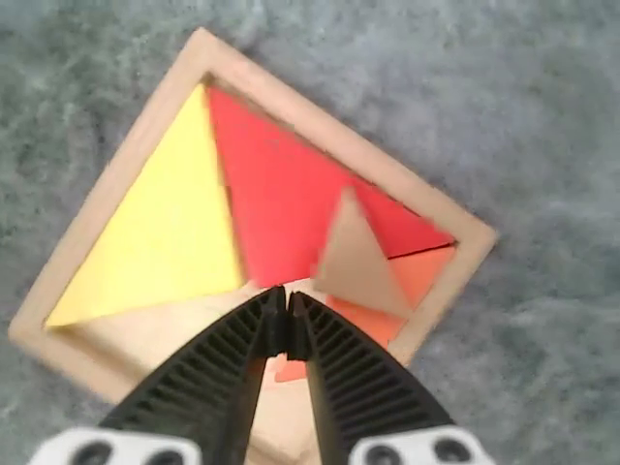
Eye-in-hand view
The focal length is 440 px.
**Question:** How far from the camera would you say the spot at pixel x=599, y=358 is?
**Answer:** 15.8 centimetres

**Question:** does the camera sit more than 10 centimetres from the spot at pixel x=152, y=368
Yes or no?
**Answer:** yes

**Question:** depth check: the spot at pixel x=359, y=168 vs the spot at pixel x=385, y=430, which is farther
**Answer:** the spot at pixel x=359, y=168

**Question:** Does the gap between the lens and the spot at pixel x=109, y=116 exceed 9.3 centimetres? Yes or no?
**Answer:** yes

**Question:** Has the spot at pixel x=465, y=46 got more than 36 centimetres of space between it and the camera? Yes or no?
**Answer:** no

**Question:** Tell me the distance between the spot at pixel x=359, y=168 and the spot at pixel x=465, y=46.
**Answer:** 5.5 centimetres

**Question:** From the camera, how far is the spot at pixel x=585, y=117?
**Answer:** 15.1 centimetres

